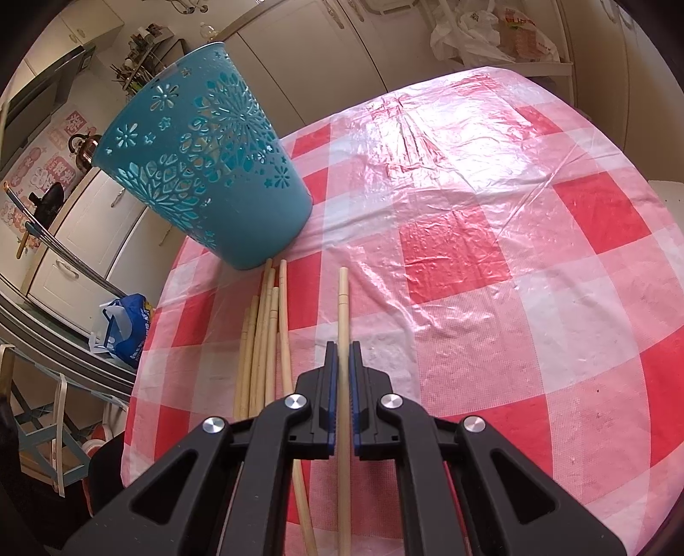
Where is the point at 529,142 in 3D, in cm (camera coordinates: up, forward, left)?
(11.1, 14.3, -14.3)

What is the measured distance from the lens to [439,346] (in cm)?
11.3

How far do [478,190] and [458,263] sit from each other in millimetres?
58

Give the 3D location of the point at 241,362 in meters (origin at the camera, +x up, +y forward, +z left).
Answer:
(-0.051, 0.161, 0.069)

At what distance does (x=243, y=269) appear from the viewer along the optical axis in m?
0.213

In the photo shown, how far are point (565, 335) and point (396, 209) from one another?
0.129 m

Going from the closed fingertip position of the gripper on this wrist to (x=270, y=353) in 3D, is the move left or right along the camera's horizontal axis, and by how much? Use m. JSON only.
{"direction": "left", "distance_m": 0.046}

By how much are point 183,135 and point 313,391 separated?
0.484 feet

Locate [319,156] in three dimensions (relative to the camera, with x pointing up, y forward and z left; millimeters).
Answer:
(144, 266, 28)

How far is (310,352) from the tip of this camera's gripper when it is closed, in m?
0.025

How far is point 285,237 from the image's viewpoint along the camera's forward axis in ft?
0.655

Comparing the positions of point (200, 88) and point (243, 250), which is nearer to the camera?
point (200, 88)

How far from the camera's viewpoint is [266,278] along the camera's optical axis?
0.631ft

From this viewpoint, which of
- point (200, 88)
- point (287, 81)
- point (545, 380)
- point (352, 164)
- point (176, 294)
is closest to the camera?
point (545, 380)

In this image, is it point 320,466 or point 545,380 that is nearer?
point 545,380

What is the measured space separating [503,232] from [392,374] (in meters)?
0.097

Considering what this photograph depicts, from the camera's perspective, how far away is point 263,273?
195 millimetres

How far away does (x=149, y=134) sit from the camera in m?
0.097

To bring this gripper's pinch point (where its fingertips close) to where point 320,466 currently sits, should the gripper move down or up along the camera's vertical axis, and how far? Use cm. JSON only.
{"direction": "down", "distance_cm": 5.1}

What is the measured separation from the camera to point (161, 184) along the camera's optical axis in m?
0.124

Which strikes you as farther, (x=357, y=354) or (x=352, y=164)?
(x=352, y=164)

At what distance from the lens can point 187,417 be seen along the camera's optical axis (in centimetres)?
15.9

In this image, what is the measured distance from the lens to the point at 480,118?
18.0cm

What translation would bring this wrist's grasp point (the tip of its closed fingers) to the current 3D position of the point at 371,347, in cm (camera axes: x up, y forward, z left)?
(0.6, 0.0, -1.3)

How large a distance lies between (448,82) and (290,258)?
0.298 metres

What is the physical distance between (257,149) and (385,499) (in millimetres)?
210

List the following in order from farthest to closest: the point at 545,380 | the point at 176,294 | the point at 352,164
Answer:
the point at 176,294, the point at 352,164, the point at 545,380
